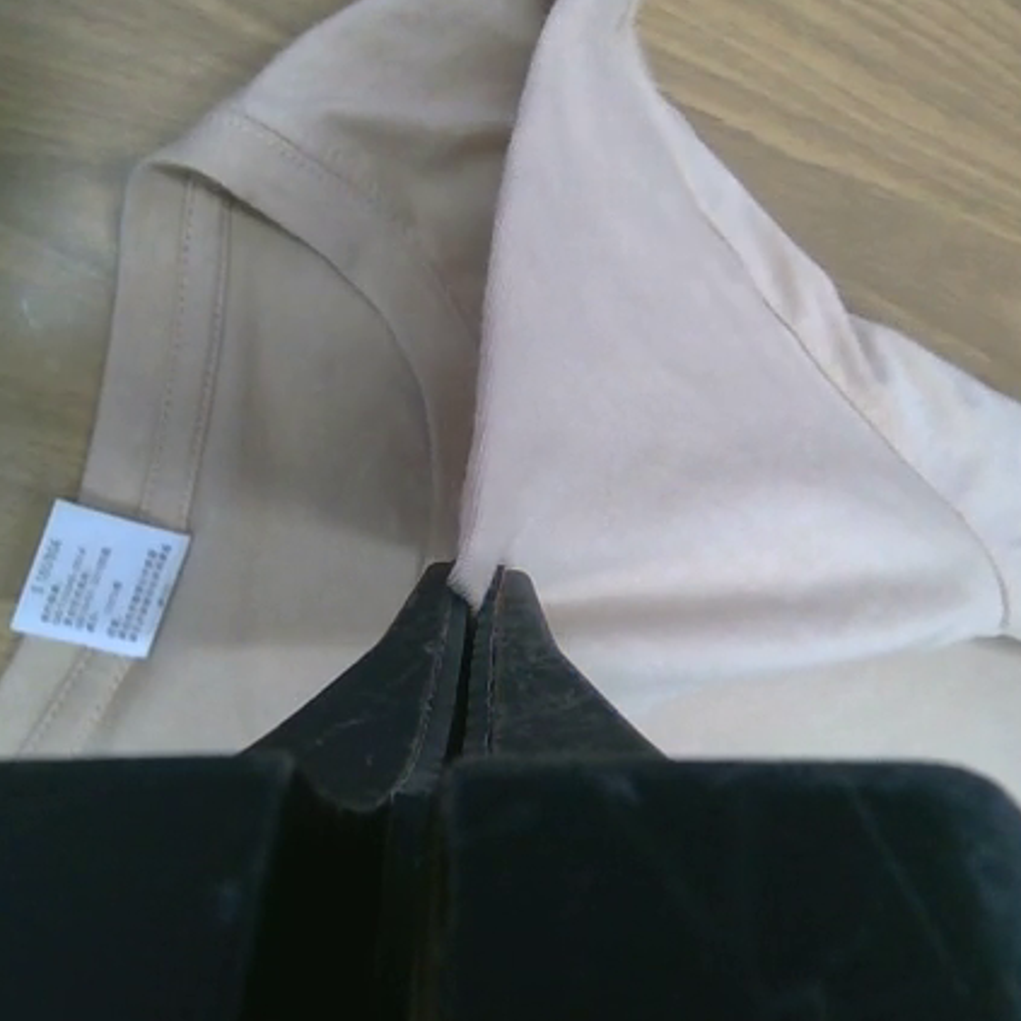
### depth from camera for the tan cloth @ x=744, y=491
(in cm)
25.7 cm

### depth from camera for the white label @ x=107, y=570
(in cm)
21.9 cm

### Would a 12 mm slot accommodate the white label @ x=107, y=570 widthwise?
no

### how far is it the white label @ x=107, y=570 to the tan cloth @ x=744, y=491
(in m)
0.163 m

